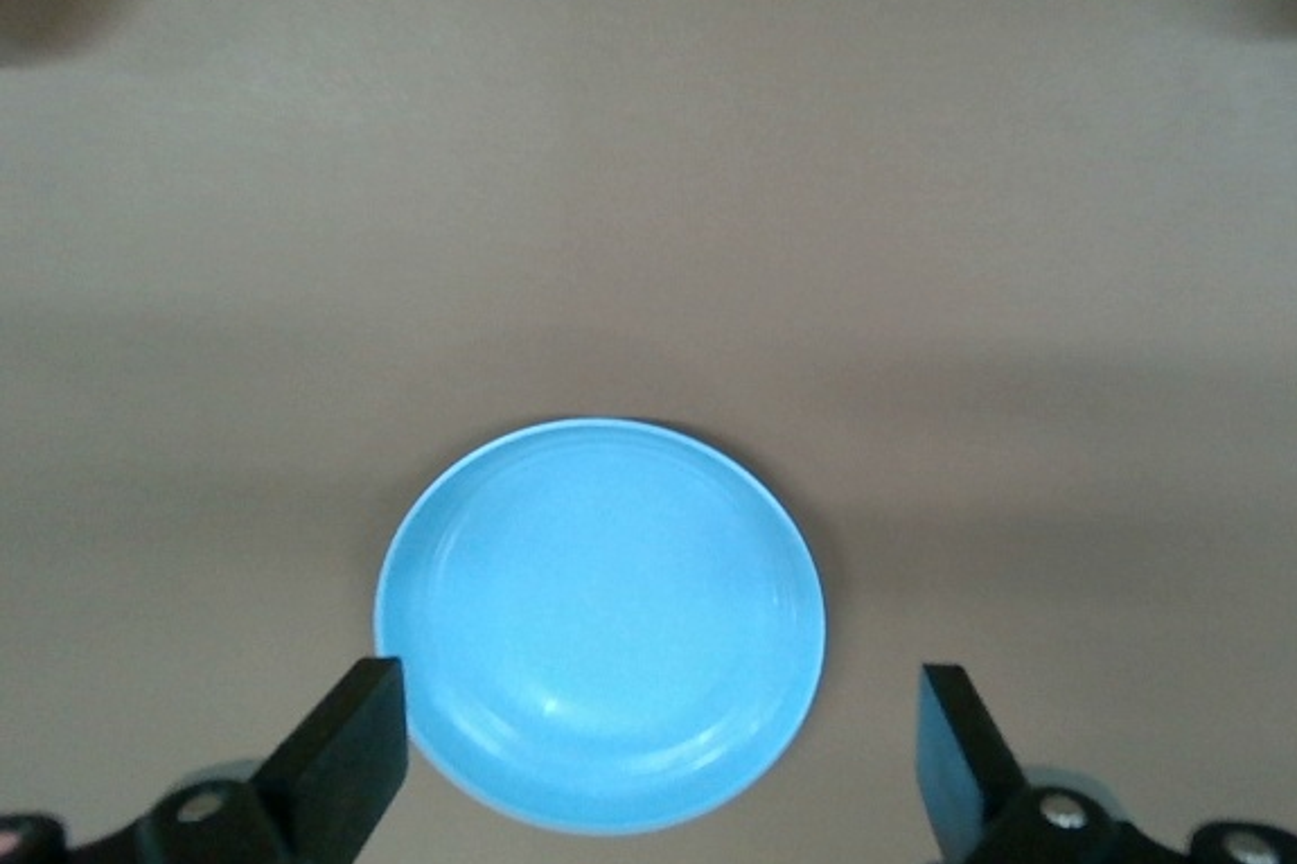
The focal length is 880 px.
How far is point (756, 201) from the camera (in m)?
0.373
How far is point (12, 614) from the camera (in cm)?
41.0
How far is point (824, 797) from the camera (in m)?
0.428
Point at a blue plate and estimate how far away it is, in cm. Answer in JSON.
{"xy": [598, 598], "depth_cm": 40.3}
